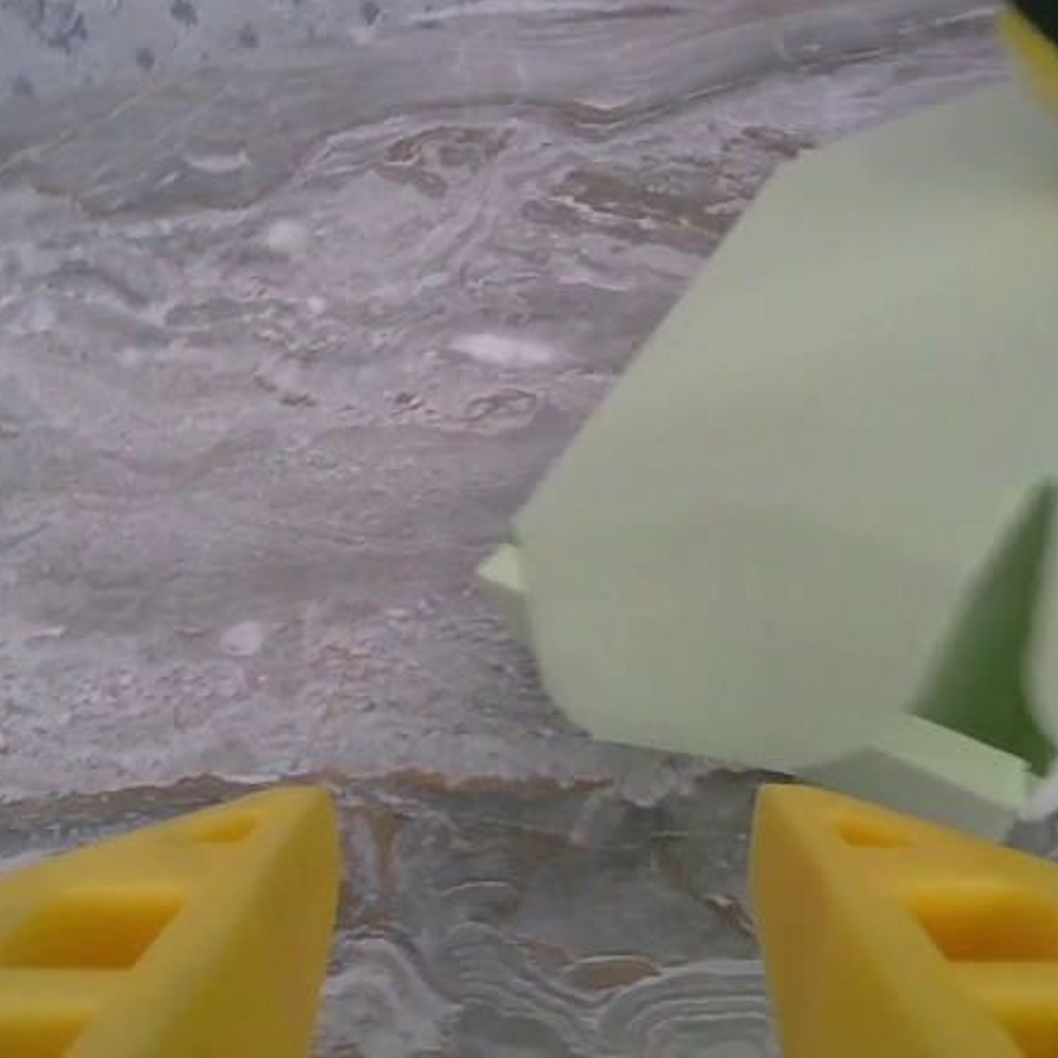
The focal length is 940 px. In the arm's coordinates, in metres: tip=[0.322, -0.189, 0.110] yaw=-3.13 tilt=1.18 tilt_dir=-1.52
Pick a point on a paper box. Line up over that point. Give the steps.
Paper box: pixel (851, 463)
Going straight down, the gripper lands at: (603, 1047)
Offset right in the image ≈ 0.045 m
Offset up in the image ≈ 0.056 m
Image right, in the arm's axes = (cos(yaw), sin(yaw)) = (cos(-3.13), sin(-3.13)) = (-1.000, -0.012)
Image up, in the arm's axes = (-sin(yaw), cos(yaw)) = (0.012, -1.000)
Move = offset right · image right + offset up · image up = 0.045 · (-1.000, -0.012) + 0.056 · (0.012, -1.000) = (-0.044, -0.057) m
New position = tip + move = (0.322, -0.189) + (-0.044, -0.057) = (0.278, -0.246) m
Distance to move = √((-0.044)² + (-0.057)²) = 0.072 m
Lined up already (within 0.02 m)? 0.072 ≥ 0.02, so no
